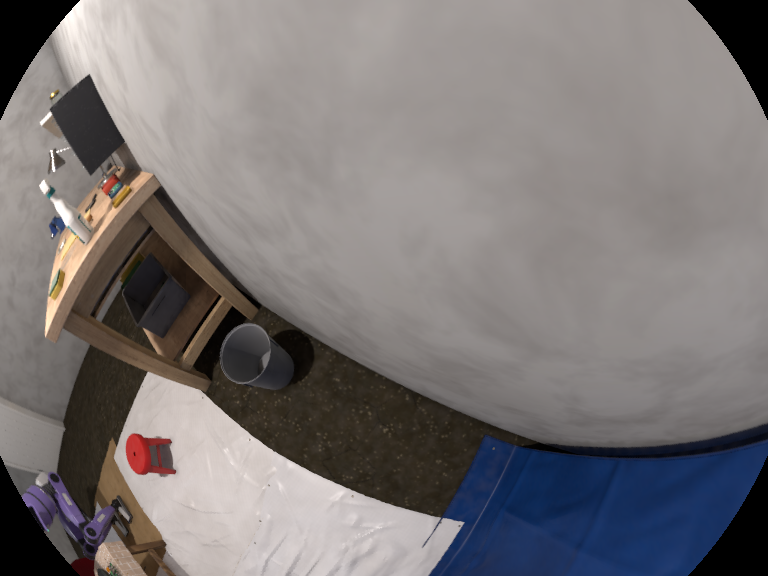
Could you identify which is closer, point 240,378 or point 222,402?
point 240,378

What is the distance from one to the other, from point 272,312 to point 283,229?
100.4 centimetres

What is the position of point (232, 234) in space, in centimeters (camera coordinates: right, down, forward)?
(-33.9, -12.0, 48.6)

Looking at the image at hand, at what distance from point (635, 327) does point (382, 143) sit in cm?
24.8

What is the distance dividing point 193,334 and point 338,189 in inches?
58.79

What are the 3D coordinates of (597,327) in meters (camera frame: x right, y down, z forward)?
(0.189, 0.035, 0.166)

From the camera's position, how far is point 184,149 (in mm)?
271

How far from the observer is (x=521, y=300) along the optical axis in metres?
0.200

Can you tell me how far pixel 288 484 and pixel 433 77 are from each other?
1233 mm

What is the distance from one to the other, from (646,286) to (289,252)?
0.441 meters

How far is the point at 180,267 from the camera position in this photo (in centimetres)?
111.9

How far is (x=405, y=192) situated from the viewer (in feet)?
0.564

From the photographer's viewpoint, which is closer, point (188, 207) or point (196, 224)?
point (188, 207)

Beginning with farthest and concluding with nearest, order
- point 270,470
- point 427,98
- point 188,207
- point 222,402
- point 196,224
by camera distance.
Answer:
1. point 222,402
2. point 270,470
3. point 196,224
4. point 188,207
5. point 427,98

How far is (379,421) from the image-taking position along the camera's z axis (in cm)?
92.0

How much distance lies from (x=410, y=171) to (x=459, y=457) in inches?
40.81

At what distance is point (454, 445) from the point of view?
33.14 inches

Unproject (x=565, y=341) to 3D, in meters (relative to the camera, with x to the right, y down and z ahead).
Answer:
(0.185, 0.055, 0.207)

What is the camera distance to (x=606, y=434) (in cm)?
36.4

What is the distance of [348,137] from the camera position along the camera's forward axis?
15.2 centimetres

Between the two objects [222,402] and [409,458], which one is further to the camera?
[222,402]

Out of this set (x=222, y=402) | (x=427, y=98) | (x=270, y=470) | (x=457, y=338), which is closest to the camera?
(x=427, y=98)

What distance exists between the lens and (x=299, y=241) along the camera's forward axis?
33.3 centimetres
